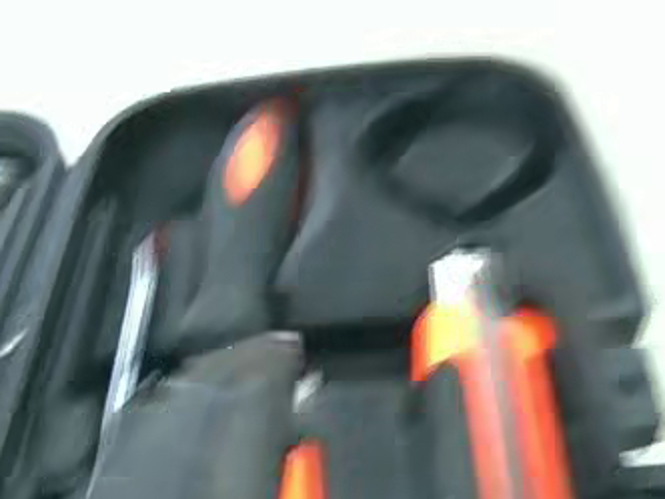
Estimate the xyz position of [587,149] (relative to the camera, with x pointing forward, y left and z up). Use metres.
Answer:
(0.198, -0.065, 0.026)

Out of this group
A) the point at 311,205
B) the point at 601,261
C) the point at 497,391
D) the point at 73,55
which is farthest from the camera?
the point at 73,55

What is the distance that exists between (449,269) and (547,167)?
0.157 feet

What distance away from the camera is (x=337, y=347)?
0.193 m

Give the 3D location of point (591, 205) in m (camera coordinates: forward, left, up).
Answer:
(0.189, -0.063, 0.011)

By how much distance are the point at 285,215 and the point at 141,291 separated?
4.2cm

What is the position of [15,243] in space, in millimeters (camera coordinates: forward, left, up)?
(217, 82, 1)

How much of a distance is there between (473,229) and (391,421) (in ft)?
0.207

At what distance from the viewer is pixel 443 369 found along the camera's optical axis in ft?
0.509

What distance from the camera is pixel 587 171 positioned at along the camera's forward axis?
19.3cm

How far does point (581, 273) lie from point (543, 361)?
2.7cm

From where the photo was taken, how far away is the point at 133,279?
0.215 meters

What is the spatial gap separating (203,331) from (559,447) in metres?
0.085

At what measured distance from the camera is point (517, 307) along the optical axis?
17.7 centimetres

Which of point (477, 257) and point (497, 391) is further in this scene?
point (477, 257)

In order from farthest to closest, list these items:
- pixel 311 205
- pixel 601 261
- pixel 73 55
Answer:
pixel 73 55
pixel 311 205
pixel 601 261

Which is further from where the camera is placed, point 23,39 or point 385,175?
point 23,39

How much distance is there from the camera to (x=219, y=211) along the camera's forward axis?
0.215 m

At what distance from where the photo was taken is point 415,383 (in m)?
0.168

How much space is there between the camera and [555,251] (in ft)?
0.610

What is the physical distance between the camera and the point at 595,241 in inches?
7.23

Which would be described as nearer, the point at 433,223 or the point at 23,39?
the point at 433,223

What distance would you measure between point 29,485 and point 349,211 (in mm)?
98
